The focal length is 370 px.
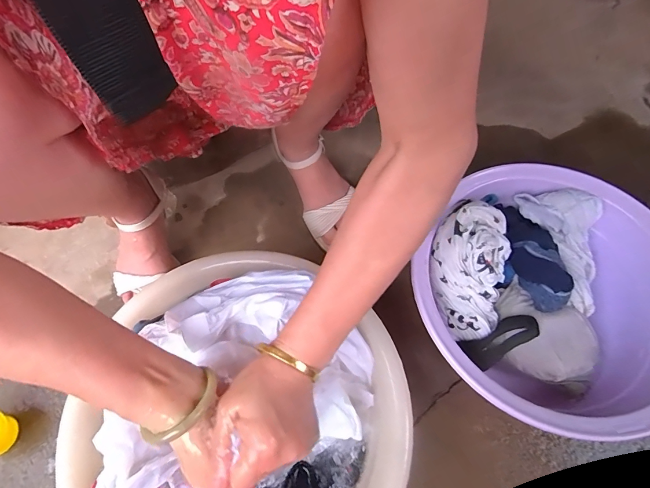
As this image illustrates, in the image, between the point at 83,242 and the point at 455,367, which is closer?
the point at 455,367

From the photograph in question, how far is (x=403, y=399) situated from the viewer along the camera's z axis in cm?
35.9

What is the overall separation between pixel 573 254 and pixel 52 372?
22.68 inches

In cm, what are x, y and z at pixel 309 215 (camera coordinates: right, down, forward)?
(-2.4, -4.3, 54.8)

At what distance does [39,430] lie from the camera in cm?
46.1

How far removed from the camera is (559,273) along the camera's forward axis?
1.480 feet

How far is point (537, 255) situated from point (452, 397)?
0.209 metres

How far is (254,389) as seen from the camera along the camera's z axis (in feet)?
0.918

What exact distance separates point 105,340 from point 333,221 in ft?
1.116

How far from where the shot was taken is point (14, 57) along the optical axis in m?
0.166

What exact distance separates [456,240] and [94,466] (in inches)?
17.53

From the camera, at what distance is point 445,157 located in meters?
0.242

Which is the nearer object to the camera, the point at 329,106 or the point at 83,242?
the point at 329,106

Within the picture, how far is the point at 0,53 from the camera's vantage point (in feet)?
0.523

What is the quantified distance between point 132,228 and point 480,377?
17.68 inches

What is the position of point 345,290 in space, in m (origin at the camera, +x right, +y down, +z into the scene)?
(0.016, 0.036, 0.287)

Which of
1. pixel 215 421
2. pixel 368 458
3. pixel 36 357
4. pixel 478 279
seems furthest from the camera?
pixel 478 279

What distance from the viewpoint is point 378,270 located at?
0.280 m

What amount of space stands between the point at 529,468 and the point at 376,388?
0.733 ft

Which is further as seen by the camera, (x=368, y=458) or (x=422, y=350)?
(x=422, y=350)

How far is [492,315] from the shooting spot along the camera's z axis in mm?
452

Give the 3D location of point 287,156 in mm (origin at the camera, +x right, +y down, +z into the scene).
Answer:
(-53, -122, 509)

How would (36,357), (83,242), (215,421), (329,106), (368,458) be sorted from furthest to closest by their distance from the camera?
(83,242) > (368,458) > (329,106) > (215,421) > (36,357)
